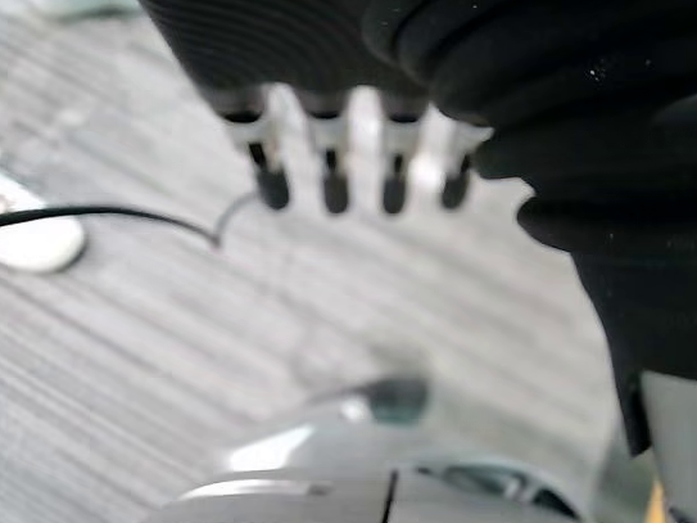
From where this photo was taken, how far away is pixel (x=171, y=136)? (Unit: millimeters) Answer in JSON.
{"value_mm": 611}
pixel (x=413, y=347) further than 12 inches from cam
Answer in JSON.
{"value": true}
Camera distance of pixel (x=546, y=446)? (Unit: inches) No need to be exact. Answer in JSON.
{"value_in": 20}
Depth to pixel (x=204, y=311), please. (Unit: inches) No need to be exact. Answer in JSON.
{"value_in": 21}
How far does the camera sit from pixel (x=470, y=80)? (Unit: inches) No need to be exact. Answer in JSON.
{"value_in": 3}
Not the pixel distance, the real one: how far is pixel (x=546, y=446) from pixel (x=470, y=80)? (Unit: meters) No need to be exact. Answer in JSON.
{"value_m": 0.58}
